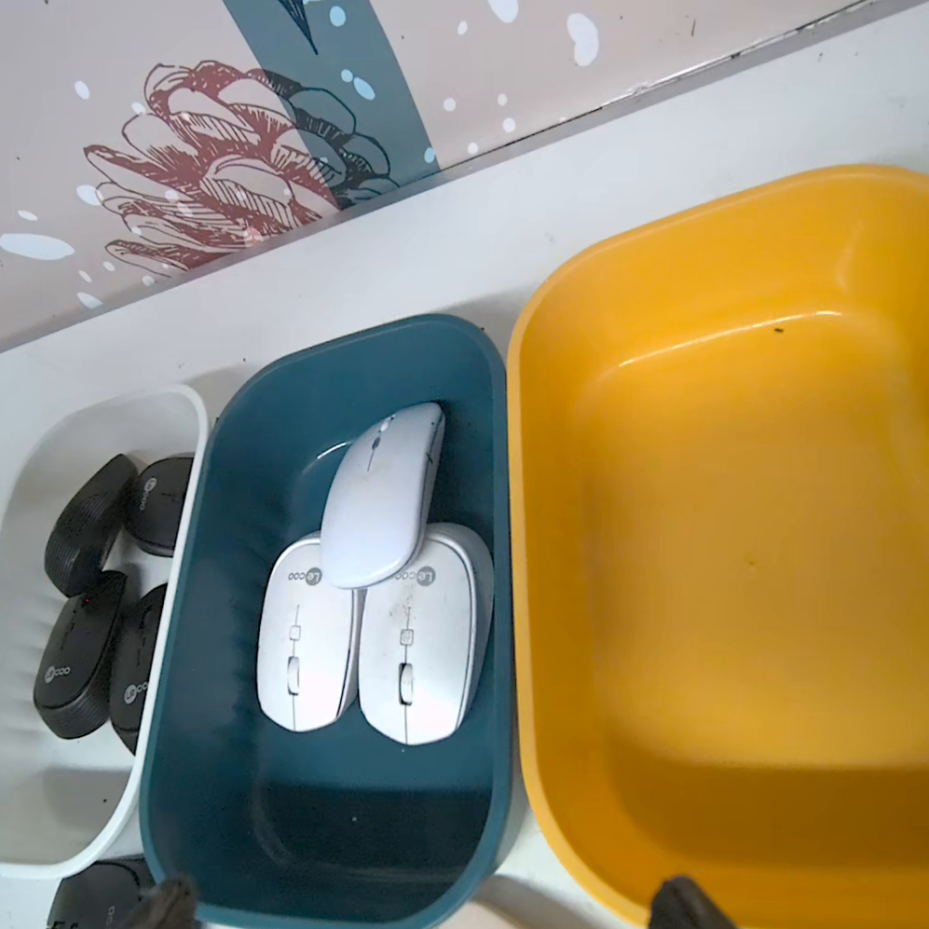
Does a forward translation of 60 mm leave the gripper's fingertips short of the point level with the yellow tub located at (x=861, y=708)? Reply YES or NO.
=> YES.
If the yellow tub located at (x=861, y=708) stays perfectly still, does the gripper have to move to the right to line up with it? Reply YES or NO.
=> YES.
